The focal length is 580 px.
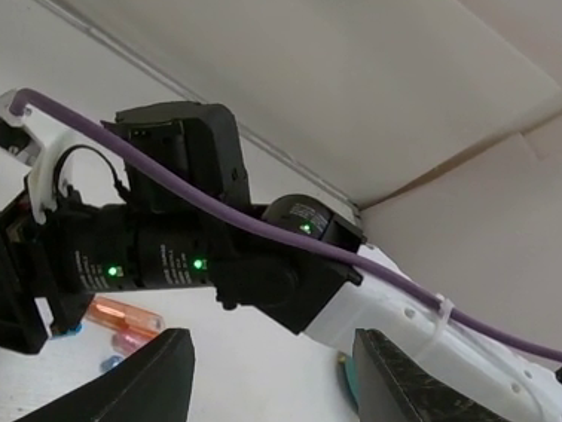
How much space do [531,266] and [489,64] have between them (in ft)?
1.12

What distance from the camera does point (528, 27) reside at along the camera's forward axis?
853 millimetres

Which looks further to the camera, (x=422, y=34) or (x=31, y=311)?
(x=422, y=34)

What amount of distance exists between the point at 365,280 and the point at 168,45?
0.59 m

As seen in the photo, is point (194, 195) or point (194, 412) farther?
point (194, 412)

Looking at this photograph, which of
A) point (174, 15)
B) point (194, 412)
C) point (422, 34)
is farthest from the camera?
point (422, 34)

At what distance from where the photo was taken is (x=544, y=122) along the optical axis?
3.512 feet

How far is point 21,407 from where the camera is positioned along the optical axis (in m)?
0.44

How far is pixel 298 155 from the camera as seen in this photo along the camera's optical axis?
3.491 ft

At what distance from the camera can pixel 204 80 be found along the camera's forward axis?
0.89 m

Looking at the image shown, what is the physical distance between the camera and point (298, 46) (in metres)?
0.85

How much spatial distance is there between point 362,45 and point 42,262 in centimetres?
61.3

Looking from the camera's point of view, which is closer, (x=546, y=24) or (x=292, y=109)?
(x=546, y=24)

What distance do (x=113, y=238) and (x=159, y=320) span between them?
0.738ft

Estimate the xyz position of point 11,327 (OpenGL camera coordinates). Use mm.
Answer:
(-185, -80, -395)

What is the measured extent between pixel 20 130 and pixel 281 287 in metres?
0.18

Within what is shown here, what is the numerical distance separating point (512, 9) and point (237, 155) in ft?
1.98

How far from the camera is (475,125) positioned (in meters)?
1.02

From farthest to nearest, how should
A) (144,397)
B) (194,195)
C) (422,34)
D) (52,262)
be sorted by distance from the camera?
(422,34), (52,262), (194,195), (144,397)

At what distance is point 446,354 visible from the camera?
348 millimetres

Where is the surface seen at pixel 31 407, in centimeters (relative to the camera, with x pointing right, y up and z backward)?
(-19.6, -15.5, -44.5)

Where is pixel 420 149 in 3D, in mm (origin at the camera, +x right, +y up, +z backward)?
(253, 110, -1072)

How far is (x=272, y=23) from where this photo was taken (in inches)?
31.85
